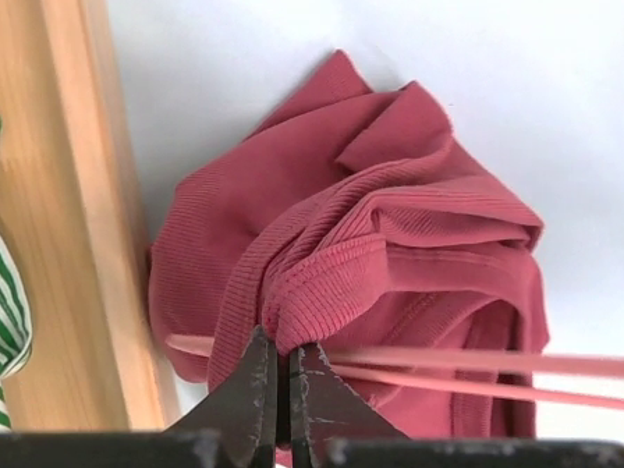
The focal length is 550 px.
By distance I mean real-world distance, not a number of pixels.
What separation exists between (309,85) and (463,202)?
0.391 feet

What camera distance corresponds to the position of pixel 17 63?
0.846ft

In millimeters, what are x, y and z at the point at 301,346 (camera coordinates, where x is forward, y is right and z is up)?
(124, -2, -26)

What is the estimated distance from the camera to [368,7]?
0.28m

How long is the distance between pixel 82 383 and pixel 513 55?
0.935 ft

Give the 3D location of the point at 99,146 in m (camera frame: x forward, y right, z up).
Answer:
(0.225, -0.088, 0.036)

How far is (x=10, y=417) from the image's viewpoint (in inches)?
10.67

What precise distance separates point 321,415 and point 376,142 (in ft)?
0.61

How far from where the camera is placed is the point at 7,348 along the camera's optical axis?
0.26 metres

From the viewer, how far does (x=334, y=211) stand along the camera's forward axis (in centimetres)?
16.5

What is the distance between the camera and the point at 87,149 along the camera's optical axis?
224 mm

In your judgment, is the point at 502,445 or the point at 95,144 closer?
the point at 502,445

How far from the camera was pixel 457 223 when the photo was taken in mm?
193

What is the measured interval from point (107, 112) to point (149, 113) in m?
0.04

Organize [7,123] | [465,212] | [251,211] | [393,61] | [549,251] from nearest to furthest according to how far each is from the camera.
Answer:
1. [465,212]
2. [251,211]
3. [7,123]
4. [393,61]
5. [549,251]

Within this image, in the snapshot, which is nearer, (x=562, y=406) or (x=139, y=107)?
(x=139, y=107)

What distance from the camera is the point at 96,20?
23.9 centimetres

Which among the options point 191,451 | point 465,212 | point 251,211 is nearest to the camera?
point 191,451

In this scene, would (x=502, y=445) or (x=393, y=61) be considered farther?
(x=393, y=61)

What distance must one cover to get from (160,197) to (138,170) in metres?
0.02

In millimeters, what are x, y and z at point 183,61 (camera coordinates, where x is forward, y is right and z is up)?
(275, -64, 85)

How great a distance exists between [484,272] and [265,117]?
13.6 centimetres

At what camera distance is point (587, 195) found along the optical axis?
310 millimetres
